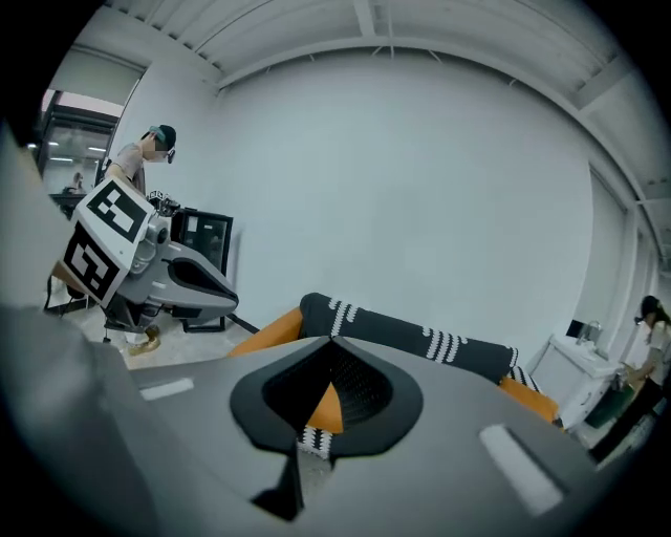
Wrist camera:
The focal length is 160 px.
Operator: Check: the dark striped backrest @ (419, 335) nearer than 60 centimeters to camera?
Robot: no
Operator: Check: point (274, 175) nearer than 200 centimeters to camera?
Robot: yes
Operator: Check: point (402, 235) nearer than 70 centimeters to camera?
Robot: no
Operator: Check: point (239, 284) nearer than 100 centimeters to camera?
Robot: no
Operator: Check: point (206, 276) nearer than 40 centimeters to camera?
Robot: yes
Operator: Check: point (382, 301) nearer than 240 centimeters to camera?
Robot: yes
